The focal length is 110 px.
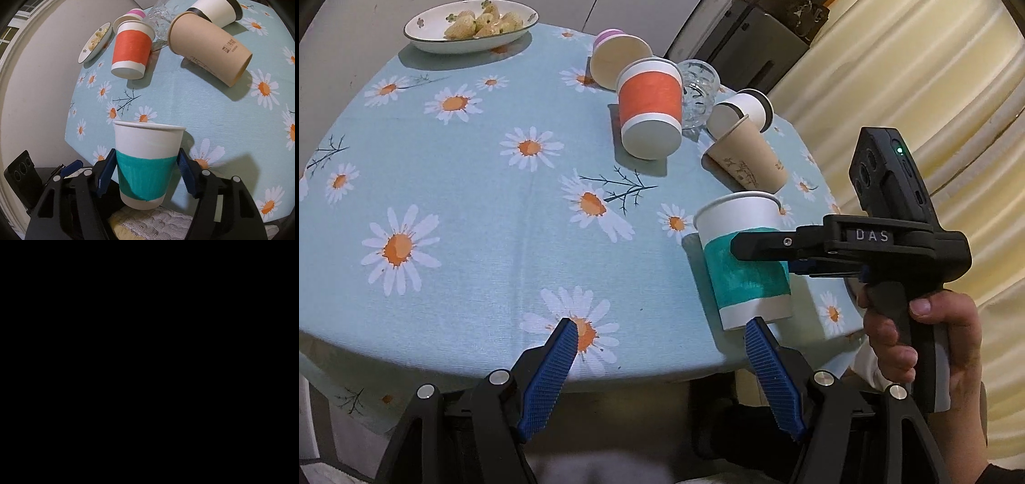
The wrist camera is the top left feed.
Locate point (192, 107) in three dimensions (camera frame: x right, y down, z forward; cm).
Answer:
(5.7, -1.9, 13.2)

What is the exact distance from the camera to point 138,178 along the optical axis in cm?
8.9

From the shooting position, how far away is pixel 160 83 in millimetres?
164

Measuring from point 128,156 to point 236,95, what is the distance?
0.14m

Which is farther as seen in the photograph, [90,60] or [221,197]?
[90,60]

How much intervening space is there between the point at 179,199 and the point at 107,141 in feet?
0.54

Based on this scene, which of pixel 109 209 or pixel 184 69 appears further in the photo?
pixel 109 209

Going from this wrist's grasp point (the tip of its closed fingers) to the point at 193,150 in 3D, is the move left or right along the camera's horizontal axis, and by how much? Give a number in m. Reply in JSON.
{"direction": "right", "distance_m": 0.055}

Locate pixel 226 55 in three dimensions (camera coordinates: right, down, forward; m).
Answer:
(0.072, -0.060, 0.068)

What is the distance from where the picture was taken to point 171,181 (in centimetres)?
13.0

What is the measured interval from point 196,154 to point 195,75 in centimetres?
10.2

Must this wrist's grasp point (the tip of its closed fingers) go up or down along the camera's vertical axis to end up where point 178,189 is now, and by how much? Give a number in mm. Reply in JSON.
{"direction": "down", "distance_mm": 49}

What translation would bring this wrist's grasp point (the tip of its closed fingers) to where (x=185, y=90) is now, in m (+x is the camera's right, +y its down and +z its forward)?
(0.052, -0.079, 0.010)

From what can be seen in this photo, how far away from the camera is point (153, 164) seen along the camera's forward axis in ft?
0.28

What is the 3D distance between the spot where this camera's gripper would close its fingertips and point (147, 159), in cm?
4.5

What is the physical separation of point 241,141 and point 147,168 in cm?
10.6

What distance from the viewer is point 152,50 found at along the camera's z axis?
0.18 metres

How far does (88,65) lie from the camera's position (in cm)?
35.3

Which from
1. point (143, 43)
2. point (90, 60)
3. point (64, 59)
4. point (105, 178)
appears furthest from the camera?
point (64, 59)

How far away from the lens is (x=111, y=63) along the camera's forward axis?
25.7 cm

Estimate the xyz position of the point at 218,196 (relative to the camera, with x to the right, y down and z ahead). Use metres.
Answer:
(0.086, 0.088, 0.092)

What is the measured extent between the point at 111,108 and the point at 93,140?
0.295 feet

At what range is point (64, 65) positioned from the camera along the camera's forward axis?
51.3 cm

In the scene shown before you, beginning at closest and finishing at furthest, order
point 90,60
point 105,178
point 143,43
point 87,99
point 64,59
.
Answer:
1. point 105,178
2. point 143,43
3. point 87,99
4. point 90,60
5. point 64,59

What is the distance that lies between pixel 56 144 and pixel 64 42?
677mm

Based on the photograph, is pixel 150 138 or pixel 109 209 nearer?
pixel 150 138

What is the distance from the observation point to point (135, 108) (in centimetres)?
18.3
